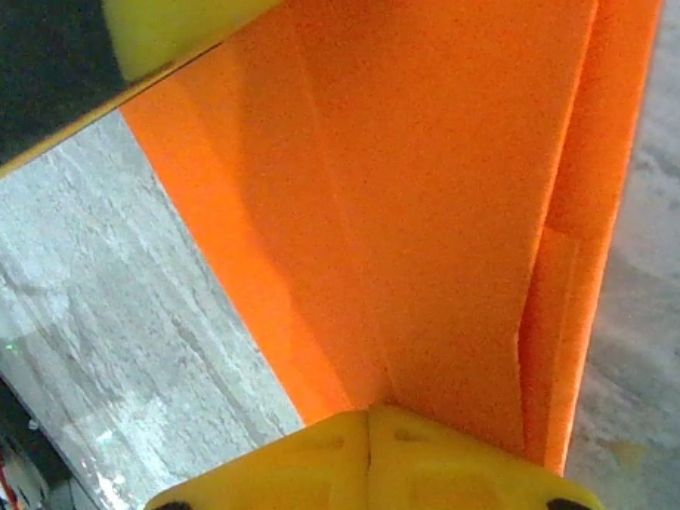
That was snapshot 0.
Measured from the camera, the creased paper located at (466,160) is 6.6cm away.
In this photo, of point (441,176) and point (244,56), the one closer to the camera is point (441,176).
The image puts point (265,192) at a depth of 9.7cm.
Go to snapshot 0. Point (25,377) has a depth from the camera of 27.5cm.
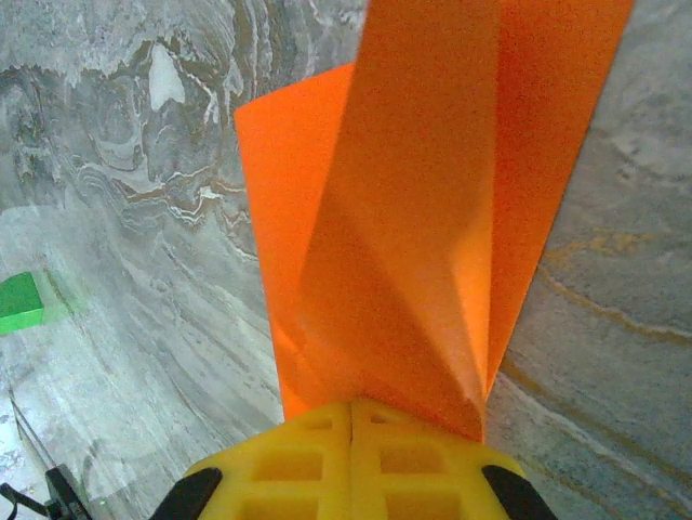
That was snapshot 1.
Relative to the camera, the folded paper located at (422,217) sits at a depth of 6.8cm.
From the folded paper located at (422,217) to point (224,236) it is 6.8cm.
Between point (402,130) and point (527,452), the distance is 5.6cm.
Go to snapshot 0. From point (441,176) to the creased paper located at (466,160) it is 0.4cm.
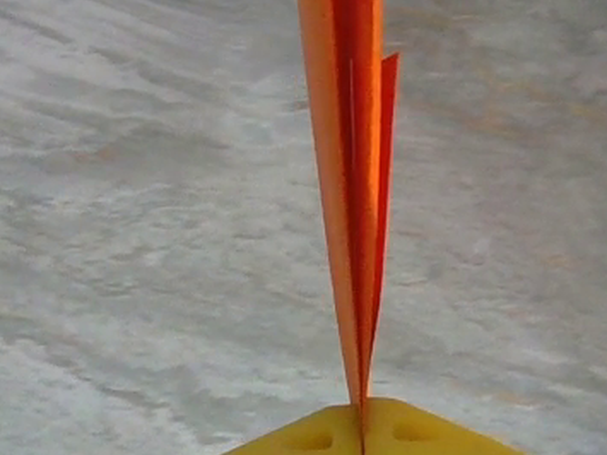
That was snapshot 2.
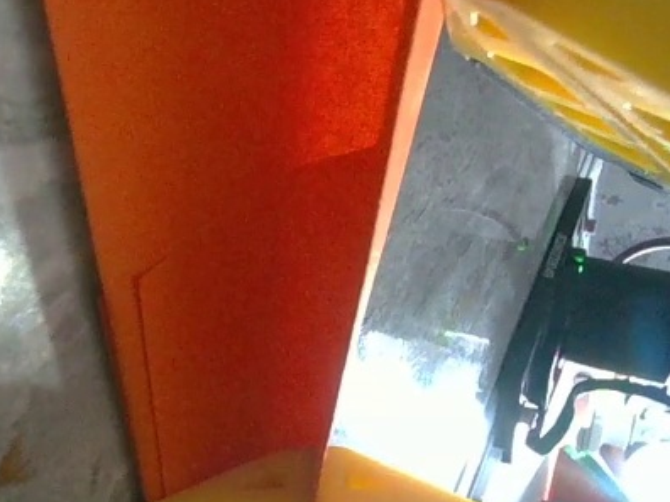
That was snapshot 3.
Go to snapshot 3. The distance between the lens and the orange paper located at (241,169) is 5.9cm.
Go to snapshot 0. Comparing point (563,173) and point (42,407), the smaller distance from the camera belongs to point (563,173).
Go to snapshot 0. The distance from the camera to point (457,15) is 6.0cm.
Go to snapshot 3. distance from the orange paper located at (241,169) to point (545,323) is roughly 31.0cm
